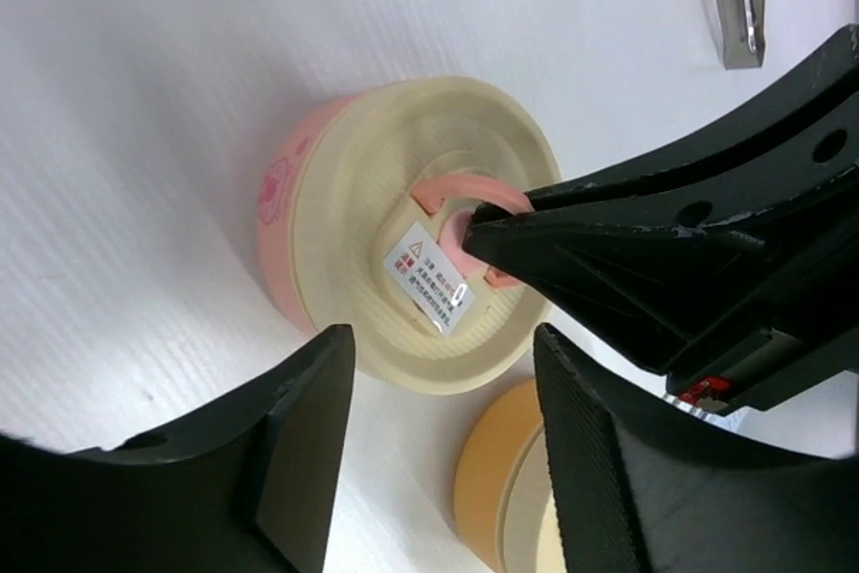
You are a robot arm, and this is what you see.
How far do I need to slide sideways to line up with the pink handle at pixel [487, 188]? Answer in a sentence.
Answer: It's 1.5 centimeters to the right.
